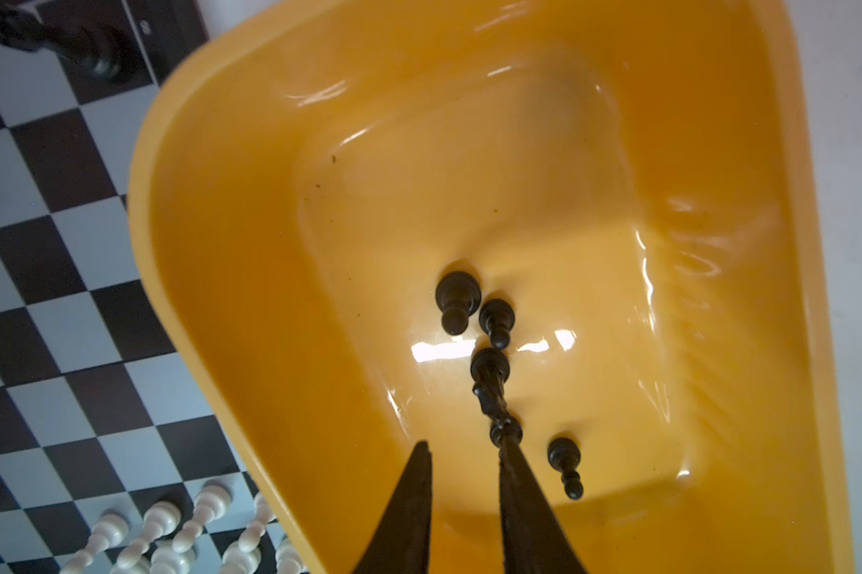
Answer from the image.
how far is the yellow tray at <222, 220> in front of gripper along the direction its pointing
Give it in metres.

0.043 m from the fingertips.

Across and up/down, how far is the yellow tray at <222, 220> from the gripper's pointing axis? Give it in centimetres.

It's 7.3 cm to the left and 4.8 cm up.

